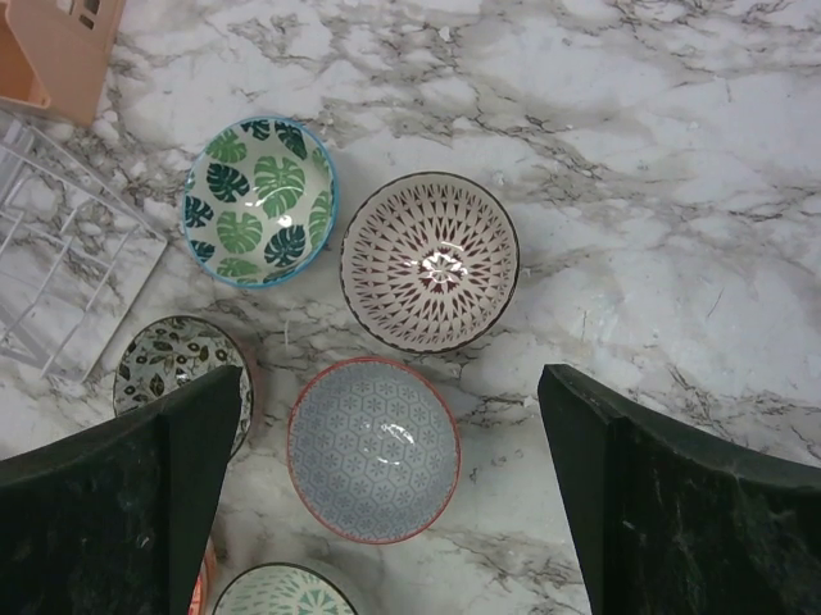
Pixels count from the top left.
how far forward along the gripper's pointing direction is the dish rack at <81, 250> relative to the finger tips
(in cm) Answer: around 25.6 cm
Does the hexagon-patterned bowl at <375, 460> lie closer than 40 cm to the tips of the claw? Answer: yes
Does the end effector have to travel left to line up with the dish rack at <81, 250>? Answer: yes
